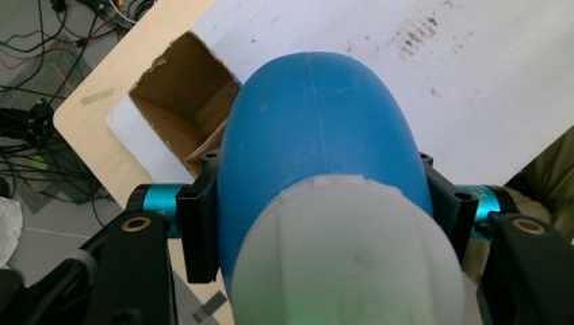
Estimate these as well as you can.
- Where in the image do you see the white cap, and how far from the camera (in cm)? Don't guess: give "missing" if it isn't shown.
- (352, 257), 5.8 cm
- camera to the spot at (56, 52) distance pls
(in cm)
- 128.1 cm.
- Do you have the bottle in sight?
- Yep.
